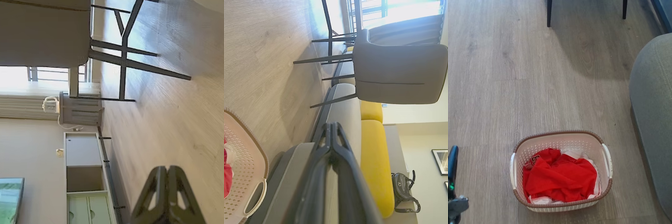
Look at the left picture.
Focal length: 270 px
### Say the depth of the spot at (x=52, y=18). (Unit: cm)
93.2 centimeters

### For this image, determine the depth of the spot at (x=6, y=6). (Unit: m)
0.875 meters

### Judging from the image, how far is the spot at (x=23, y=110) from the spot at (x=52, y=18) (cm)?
271.8 centimeters

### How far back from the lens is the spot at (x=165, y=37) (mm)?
1426 millimeters

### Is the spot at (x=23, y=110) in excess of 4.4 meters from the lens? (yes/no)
no

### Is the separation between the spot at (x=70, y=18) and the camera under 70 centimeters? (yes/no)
no

